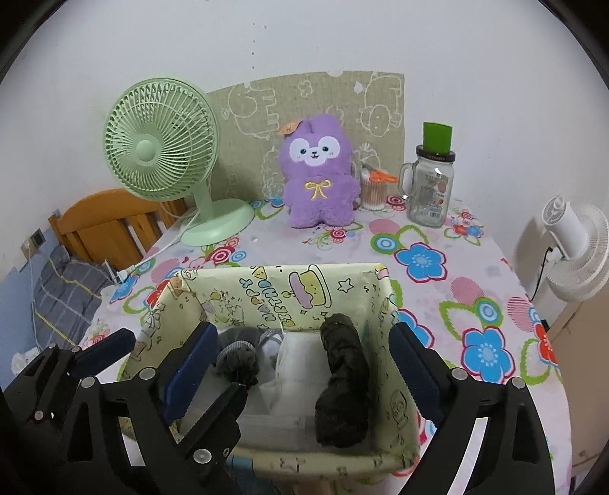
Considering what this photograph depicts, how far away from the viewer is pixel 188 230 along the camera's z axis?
0.436 metres

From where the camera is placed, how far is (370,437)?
0.444 feet

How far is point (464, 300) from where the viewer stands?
0.822 feet

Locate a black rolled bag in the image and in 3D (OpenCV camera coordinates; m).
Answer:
(343, 377), at (0.027, 0.077, 0.139)

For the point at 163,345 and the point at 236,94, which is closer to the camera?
the point at 163,345

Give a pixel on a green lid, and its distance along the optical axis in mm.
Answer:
[437, 138], 292 mm

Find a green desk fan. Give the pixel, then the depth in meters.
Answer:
[164, 152], 0.270 meters

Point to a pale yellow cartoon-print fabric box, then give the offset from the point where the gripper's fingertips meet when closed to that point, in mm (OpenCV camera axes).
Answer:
(305, 289), offset (1, -12, 70)

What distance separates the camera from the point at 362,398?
132 millimetres

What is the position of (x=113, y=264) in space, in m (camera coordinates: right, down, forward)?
(-0.784, 0.012, 0.742)

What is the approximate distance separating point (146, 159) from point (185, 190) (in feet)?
0.306

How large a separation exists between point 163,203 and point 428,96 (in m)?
0.678

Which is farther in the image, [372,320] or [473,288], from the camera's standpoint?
[473,288]

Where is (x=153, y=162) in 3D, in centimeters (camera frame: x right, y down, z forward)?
(-22.2, -14.7, 27.5)

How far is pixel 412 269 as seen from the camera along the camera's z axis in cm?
30.8

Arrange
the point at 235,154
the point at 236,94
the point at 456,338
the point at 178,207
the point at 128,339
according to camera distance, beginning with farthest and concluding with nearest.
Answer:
1. the point at 178,207
2. the point at 235,154
3. the point at 236,94
4. the point at 456,338
5. the point at 128,339

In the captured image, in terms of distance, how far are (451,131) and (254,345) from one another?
1.351 ft

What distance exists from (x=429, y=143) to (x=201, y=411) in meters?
0.473

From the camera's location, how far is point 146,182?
11.68 inches

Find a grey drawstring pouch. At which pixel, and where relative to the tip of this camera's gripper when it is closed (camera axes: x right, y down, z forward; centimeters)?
[238,356], offset (-5.7, 4.7, 5.8)

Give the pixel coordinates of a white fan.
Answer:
[571,248]

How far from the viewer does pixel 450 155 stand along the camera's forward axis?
29.9cm

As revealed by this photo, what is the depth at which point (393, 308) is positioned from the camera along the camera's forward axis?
5.83 inches
